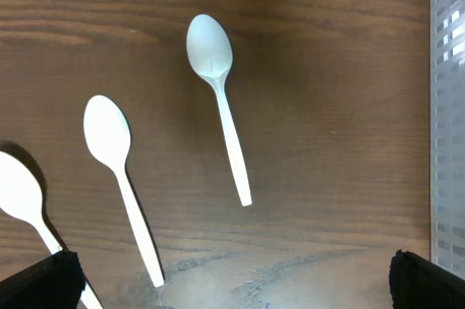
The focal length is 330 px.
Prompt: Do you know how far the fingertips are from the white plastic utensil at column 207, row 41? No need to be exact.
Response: The fingertips are 23 cm from the white plastic utensil at column 207, row 41.

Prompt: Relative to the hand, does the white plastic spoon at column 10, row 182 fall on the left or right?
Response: Pretty sure it's left.

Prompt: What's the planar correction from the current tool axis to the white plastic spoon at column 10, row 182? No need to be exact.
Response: The sideways and vertical offset from the gripper's axis to the white plastic spoon at column 10, row 182 is 18 cm left and 7 cm down.

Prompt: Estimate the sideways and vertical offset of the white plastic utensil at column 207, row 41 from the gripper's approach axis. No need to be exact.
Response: Aligning the claw with the white plastic utensil at column 207, row 41 in the gripper frame takes 2 cm left and 3 cm up.

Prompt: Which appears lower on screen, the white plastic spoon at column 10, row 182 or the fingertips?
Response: The fingertips are lower in the image.

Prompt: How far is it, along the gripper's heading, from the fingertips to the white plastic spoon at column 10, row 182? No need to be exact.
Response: I'd say 16 cm.

